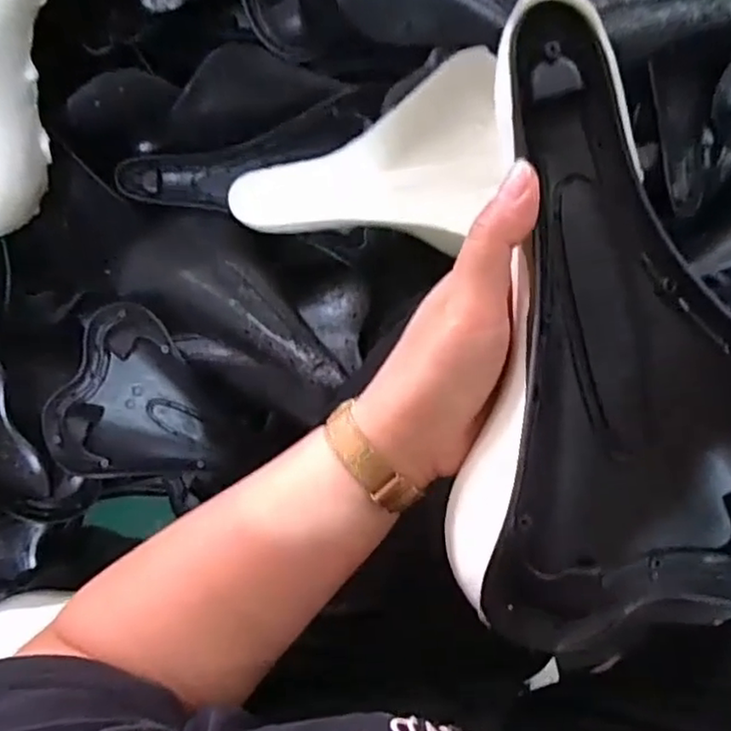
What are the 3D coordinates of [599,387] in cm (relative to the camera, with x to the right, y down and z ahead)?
(10.0, 1.1, 28.0)

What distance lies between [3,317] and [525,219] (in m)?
0.490

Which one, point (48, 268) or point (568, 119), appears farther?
point (48, 268)

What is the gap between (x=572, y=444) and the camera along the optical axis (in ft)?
0.893

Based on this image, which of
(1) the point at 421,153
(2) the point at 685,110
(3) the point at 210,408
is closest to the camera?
(1) the point at 421,153

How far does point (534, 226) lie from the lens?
27.0 centimetres

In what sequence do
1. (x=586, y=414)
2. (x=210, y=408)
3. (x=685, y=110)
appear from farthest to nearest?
(x=685, y=110) > (x=210, y=408) > (x=586, y=414)

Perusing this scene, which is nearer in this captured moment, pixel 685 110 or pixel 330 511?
pixel 330 511

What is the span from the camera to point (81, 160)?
585 millimetres

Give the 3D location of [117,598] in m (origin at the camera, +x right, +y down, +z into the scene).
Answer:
(-0.112, 0.107, 0.289)

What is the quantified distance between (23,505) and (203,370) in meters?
0.218

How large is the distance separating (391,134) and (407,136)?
13 millimetres

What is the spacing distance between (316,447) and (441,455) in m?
0.056

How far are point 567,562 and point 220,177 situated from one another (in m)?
0.499

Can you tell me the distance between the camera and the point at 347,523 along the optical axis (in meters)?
0.281

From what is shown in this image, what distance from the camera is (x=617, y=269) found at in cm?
28.1

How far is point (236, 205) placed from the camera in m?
0.578

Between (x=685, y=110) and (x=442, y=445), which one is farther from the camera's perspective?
(x=685, y=110)

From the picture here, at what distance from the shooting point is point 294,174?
22.94 inches

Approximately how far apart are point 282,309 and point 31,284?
0.220 m

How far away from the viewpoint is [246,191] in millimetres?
583

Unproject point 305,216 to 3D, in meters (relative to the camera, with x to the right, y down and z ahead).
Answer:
(-0.051, -0.123, 0.583)

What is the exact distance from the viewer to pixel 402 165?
22.47 inches
